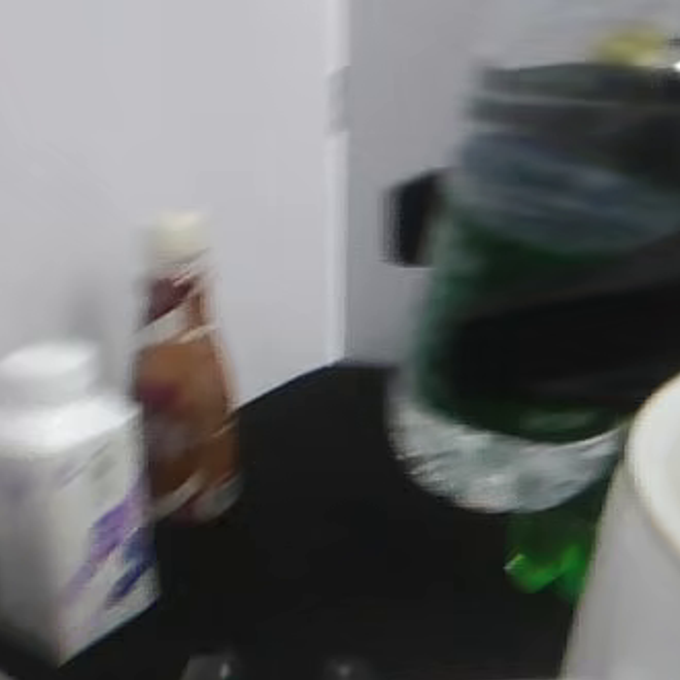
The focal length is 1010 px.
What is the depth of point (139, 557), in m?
0.453
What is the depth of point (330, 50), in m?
0.745
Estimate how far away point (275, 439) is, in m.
0.642
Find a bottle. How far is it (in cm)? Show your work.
Position in the image: (60, 464)
Edge pixels: (41, 345), (81, 647)
Size in pixels = sqrt((81 - 41)^2 + (647 - 345)^2) = 305 px
Actual size ≈ 13.0 cm
Depth = focal length * actual size / size in pixels = 1010 * 13.0 / 305 = 43.0 cm
